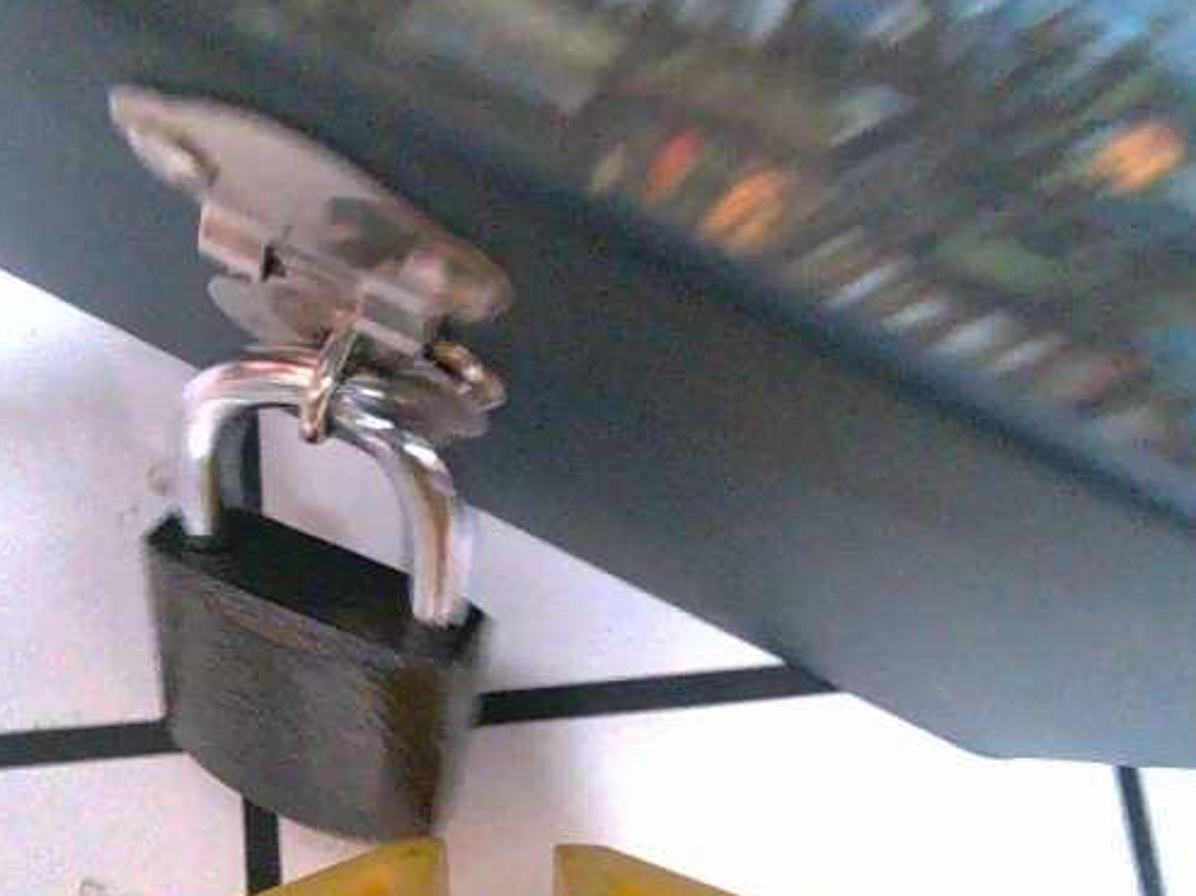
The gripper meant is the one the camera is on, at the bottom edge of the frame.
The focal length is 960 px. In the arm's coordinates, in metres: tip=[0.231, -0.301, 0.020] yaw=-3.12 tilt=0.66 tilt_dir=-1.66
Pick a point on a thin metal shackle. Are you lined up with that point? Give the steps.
Thin metal shackle: at (226, 395)
Where the gripper would land if it went straight down: (491, 871)
Error right in the image: about -0.024 m
Error up in the image: about 0.042 m
Image right, in the arm's axes = (cos(yaw), sin(yaw)) = (cos(-3.12), sin(-3.12)) = (-1.000, -0.022)
Image up, in the arm's axes = (-sin(yaw), cos(yaw)) = (0.022, -1.000)
Move = error right * image right + error up * image up = -0.024 * (-1.000, -0.022) + 0.042 * (0.022, -1.000) = (0.025, -0.041) m
Goal = tip + move = (0.231, -0.301) + (0.025, -0.041) = (0.256, -0.342) m
Length of the move = sqrt(0.025^2 + (-0.041)^2) = 0.048 m
Lined up (within 0.02 m)? 0.048 >= 0.02, so no
